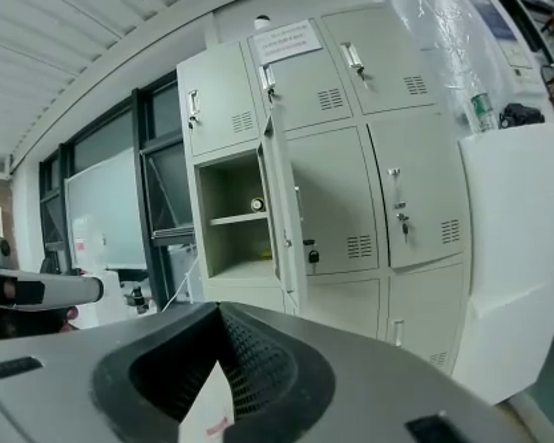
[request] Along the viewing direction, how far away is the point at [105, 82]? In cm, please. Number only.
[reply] 120.7
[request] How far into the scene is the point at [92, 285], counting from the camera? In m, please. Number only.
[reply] 0.131
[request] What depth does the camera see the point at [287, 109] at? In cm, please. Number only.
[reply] 60.0
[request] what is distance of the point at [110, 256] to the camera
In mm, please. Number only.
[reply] 1725
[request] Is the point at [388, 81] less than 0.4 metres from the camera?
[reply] No
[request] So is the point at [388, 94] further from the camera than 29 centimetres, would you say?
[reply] Yes
